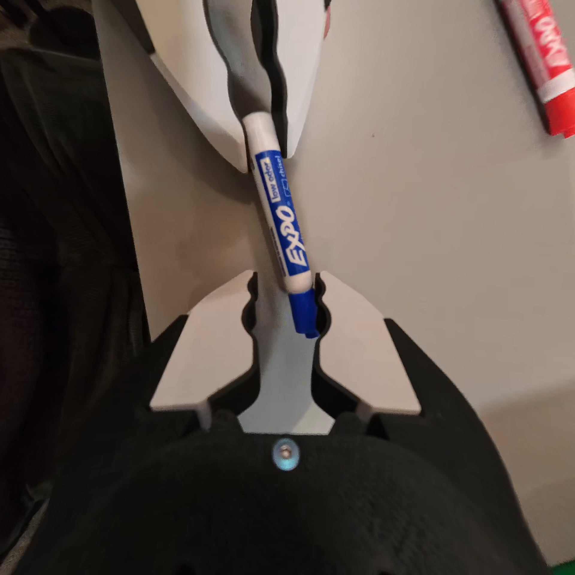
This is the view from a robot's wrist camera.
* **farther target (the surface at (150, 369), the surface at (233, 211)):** the surface at (233, 211)
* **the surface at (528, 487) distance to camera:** 18.6 cm
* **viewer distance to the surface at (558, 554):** 18.9 cm
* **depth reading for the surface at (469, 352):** 17.8 cm
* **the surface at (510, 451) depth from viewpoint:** 18.4 cm
